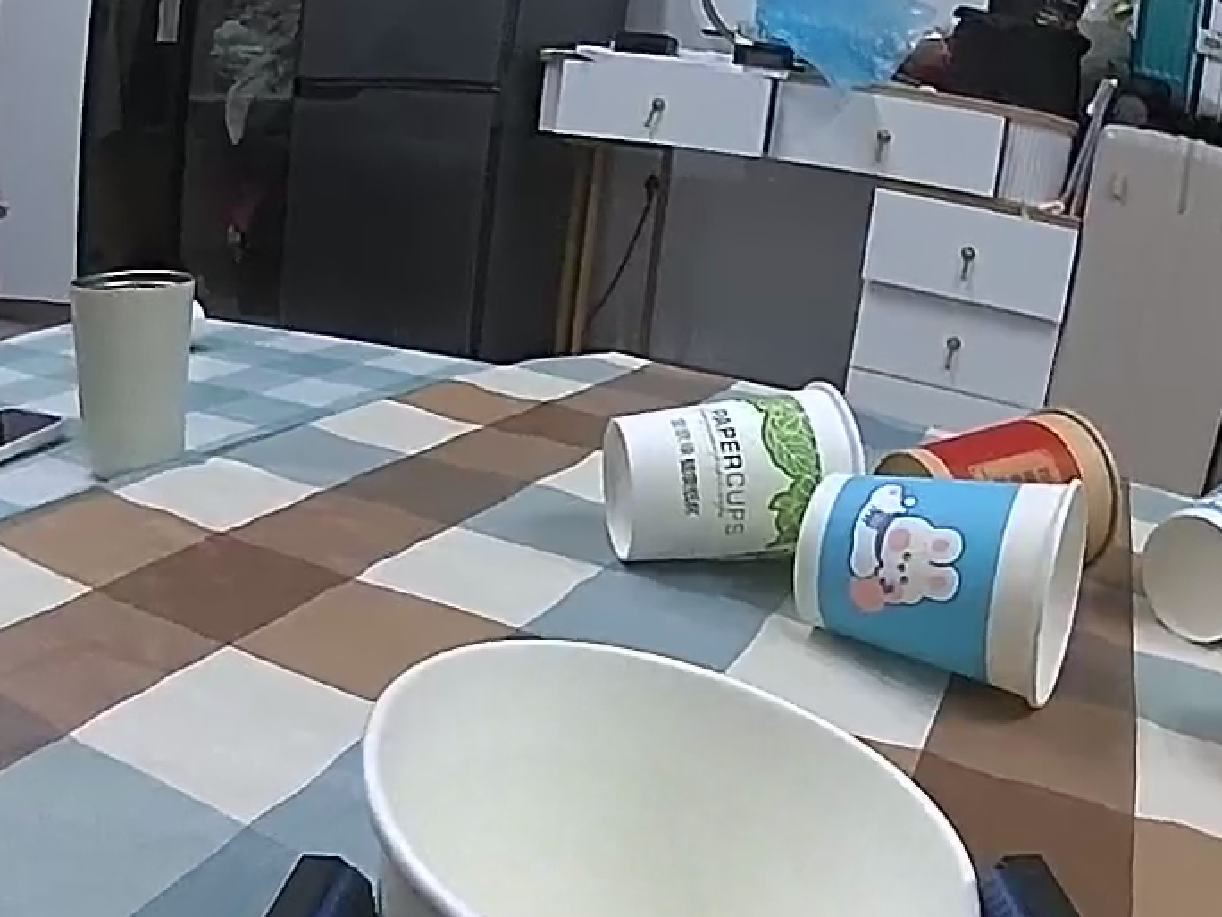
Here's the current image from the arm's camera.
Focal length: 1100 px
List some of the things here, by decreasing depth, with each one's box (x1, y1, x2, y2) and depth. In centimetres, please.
1. beige cup: [70, 270, 195, 479], 62.6 cm
2. red brown paper cup: [875, 408, 1126, 563], 41.7 cm
3. blue paper cup: [793, 475, 1088, 706], 31.9 cm

